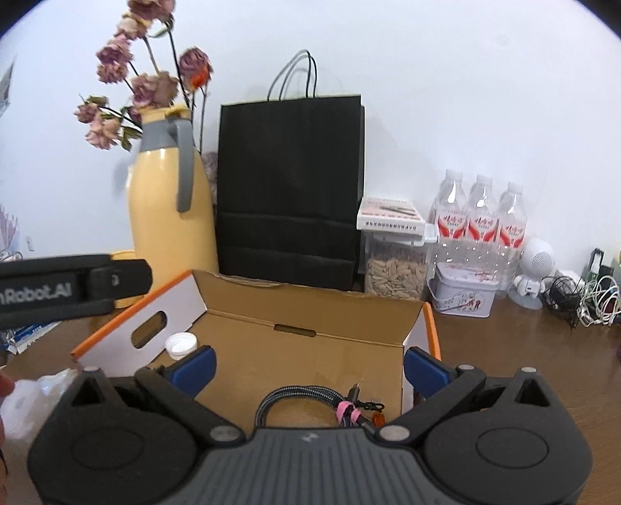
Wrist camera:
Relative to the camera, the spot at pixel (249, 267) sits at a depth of 52.3cm.
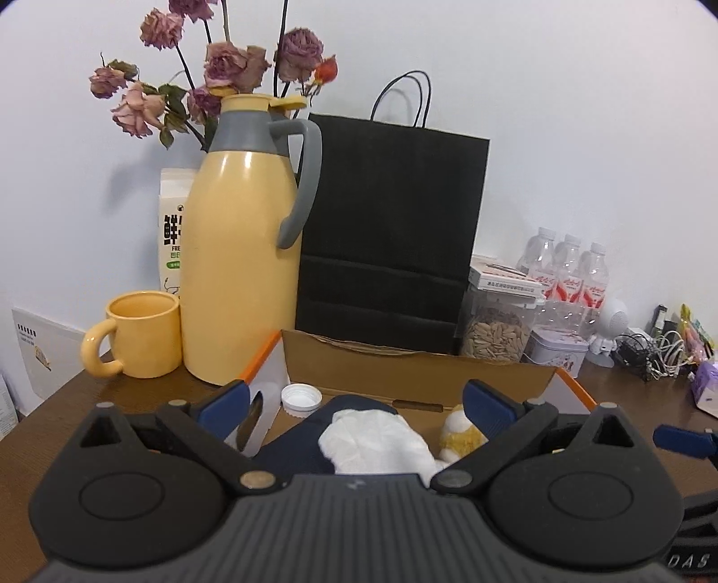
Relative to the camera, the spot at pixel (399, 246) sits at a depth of 45.0cm.
